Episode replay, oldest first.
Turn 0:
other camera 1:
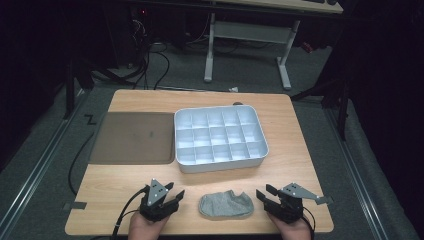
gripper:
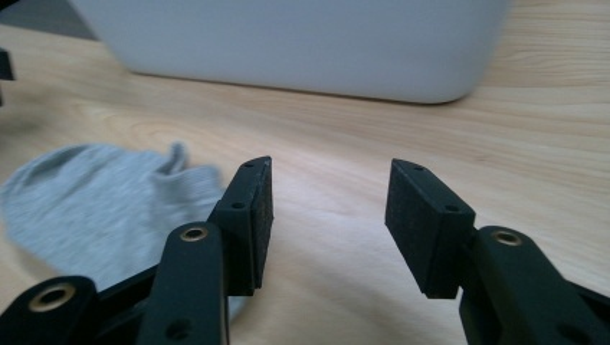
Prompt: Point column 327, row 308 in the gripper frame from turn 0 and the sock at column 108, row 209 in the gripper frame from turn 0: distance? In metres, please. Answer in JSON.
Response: {"value_m": 0.129}

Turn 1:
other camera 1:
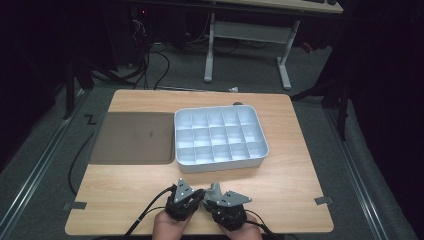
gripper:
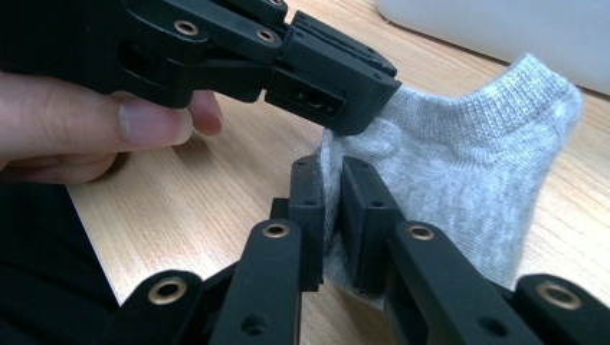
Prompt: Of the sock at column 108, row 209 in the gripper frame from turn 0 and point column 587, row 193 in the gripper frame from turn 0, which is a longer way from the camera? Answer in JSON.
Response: {"value": "sock at column 108, row 209 in the gripper frame from turn 0"}

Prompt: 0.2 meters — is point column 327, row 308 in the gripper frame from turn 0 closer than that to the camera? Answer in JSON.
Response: {"value": true}

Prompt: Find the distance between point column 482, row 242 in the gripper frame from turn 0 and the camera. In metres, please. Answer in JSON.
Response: {"value_m": 0.066}

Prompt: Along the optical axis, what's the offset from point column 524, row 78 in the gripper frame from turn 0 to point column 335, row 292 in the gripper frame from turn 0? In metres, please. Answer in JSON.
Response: {"value_m": -0.060}

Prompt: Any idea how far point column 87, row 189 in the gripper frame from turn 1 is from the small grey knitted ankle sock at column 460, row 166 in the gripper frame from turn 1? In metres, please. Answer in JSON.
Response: {"value_m": 0.155}

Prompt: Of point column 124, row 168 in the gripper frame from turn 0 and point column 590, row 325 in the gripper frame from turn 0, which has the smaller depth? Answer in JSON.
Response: {"value": "point column 590, row 325 in the gripper frame from turn 0"}

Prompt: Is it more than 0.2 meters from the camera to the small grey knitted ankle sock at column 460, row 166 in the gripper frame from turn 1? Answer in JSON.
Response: {"value": false}

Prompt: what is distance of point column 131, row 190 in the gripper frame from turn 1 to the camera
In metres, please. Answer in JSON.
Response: {"value_m": 0.139}

